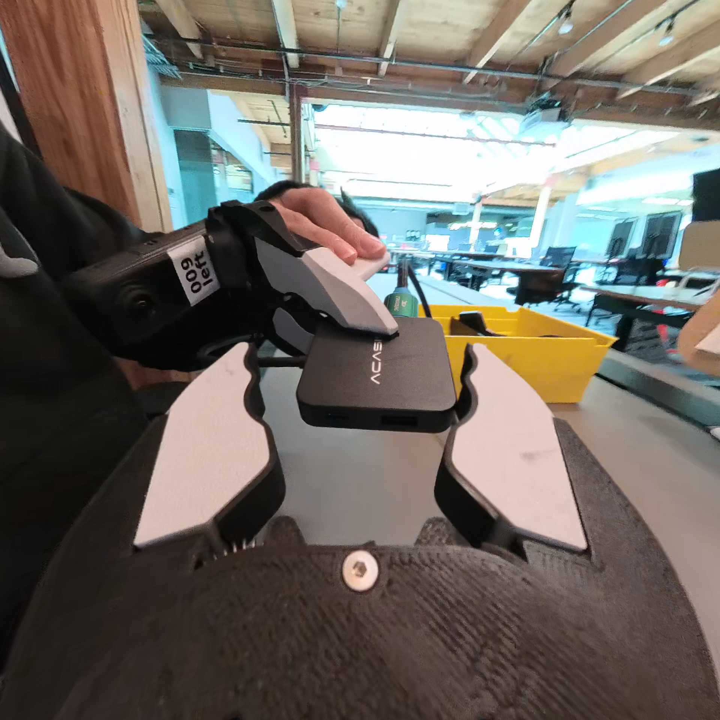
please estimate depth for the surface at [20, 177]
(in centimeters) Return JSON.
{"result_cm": 25.9}
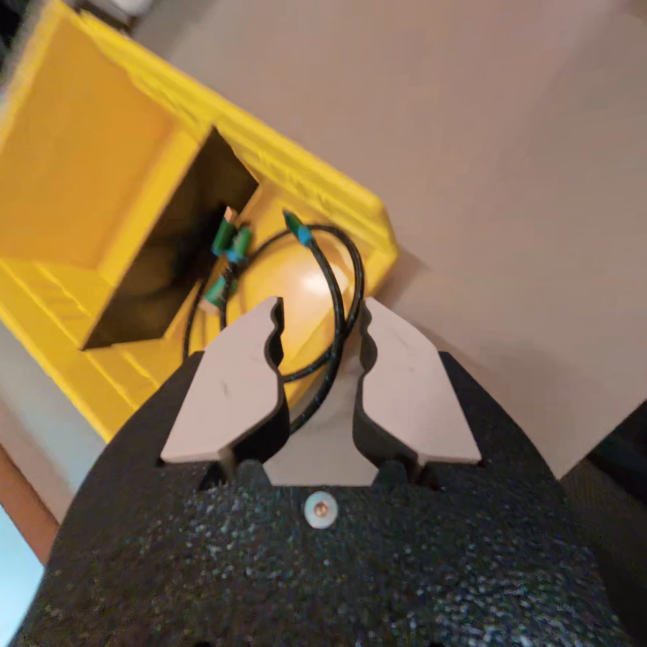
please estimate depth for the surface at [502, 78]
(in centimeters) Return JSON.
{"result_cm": 20.5}
